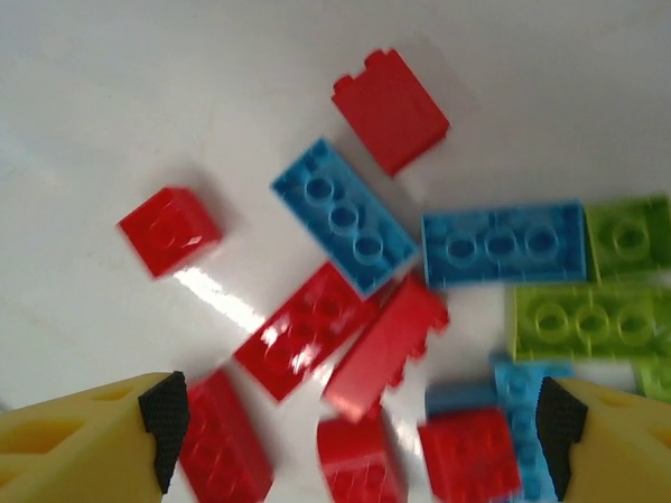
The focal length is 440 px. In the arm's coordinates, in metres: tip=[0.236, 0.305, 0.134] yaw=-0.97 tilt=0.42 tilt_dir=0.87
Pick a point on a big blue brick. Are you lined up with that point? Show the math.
Big blue brick: at (364, 241)
Where the gripper would land: (387, 309)
Error right in the picture ~ -0.009 m
Error up in the picture ~ 0.027 m
Picture right, in the arm's axes = (cos(yaw), sin(yaw)) = (cos(-0.97), sin(-0.97)) = (0.565, -0.825)
Picture up, in the arm's axes = (-sin(yaw), cos(yaw)) = (0.825, 0.565)
Move = error right * picture right + error up * picture up = -0.009 * (0.565, -0.825) + 0.027 * (0.825, 0.565) = (0.017, 0.023) m
Goal = tip + move = (0.236, 0.305) + (0.017, 0.023) = (0.253, 0.328) m
Distance to move = sqrt(0.017**2 + 0.023**2) = 0.029 m
Lined up (within 0.02 m)? 0.029 >= 0.02, so no
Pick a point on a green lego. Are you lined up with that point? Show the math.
Green lego: at (616, 322)
Where the gripper would land: (387, 309)
Error right in the picture ~ 0.094 m
Error up in the picture ~ -0.005 m
Picture right, in the arm's axes = (cos(yaw), sin(yaw)) = (cos(-0.97), sin(-0.97)) = (0.565, -0.825)
Picture up, in the arm's axes = (-sin(yaw), cos(yaw)) = (0.825, 0.565)
Move = error right * picture right + error up * picture up = 0.094 * (0.565, -0.825) + (-0.005) * (0.825, 0.565) = (0.049, -0.080) m
Goal = tip + move = (0.236, 0.305) + (0.049, -0.080) = (0.285, 0.225) m
Distance to move = sqrt(0.049**2 + (-0.080)**2) = 0.094 m
Lined up (within 0.02 m)? 0.094 >= 0.02, so no
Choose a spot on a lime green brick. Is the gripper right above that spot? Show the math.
Lime green brick: at (663, 381)
Where the gripper would land: (387, 309)
Error right in the picture ~ 0.118 m
Error up in the picture ~ -0.033 m
Picture right, in the arm's axes = (cos(yaw), sin(yaw)) = (cos(-0.97), sin(-0.97)) = (0.565, -0.825)
Picture up, in the arm's axes = (-sin(yaw), cos(yaw)) = (0.825, 0.565)
Move = error right * picture right + error up * picture up = 0.118 * (0.565, -0.825) + (-0.033) * (0.825, 0.565) = (0.039, -0.116) m
Goal = tip + move = (0.236, 0.305) + (0.039, -0.116) = (0.275, 0.189) m
Distance to move = sqrt(0.039**2 + (-0.116)**2) = 0.122 m
Lined up (within 0.02 m)? 0.122 >= 0.02, so no
